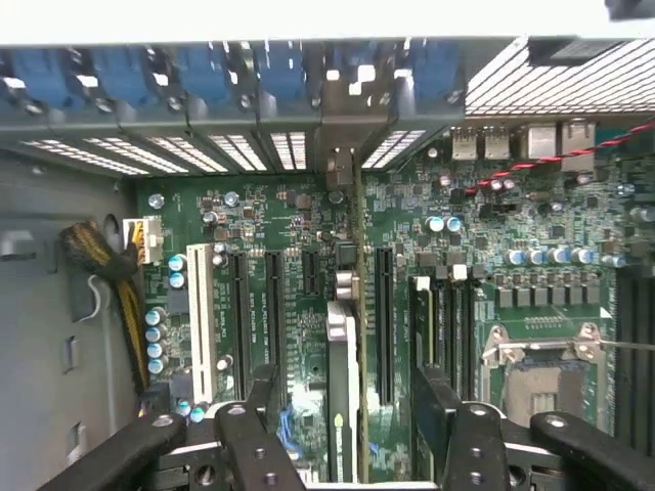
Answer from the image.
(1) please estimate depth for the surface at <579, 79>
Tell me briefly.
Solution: 14.8 cm.
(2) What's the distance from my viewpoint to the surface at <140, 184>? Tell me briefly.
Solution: 22.3 cm from the camera.
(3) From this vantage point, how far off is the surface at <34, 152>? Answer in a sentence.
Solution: The camera is 14.1 cm from the surface at <34, 152>.
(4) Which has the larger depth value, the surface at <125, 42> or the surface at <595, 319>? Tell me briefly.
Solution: The surface at <595, 319>, by depth.
